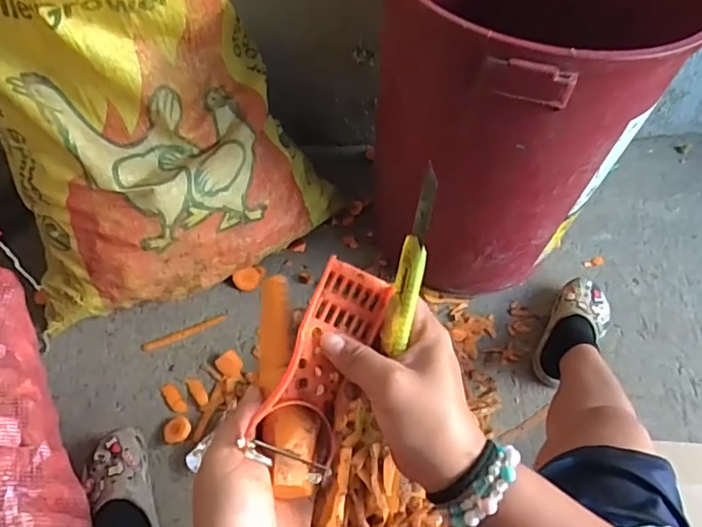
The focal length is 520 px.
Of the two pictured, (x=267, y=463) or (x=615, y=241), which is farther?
(x=615, y=241)

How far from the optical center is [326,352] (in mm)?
302

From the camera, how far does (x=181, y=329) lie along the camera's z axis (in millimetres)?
955

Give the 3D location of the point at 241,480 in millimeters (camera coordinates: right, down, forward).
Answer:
(-55, 110, 262)

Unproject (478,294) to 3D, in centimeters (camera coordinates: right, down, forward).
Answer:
(24.9, 6.2, 101.0)

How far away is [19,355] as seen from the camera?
2.429ft

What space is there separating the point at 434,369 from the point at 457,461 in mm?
48

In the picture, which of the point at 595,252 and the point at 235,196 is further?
the point at 595,252

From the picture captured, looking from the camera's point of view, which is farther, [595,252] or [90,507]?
[595,252]

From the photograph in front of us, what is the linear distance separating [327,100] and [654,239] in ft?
2.517

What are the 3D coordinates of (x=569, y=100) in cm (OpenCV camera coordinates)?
(24.8, -18.5, 58.7)

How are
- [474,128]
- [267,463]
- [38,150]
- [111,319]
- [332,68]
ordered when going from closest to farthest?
[267,463] → [474,128] → [38,150] → [111,319] → [332,68]

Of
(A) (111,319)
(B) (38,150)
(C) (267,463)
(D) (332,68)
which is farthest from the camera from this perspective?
(D) (332,68)

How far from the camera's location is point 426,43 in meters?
0.634

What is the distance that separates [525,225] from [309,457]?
2.064ft

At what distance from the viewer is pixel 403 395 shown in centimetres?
27.0

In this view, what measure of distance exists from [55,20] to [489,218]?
0.640 meters

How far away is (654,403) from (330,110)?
33.83 inches

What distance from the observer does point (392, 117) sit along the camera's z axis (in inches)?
31.30

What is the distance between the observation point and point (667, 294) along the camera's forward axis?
1.036m

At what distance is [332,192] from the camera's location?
1.064 meters

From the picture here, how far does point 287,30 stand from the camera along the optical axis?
0.982m

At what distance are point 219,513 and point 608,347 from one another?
899mm
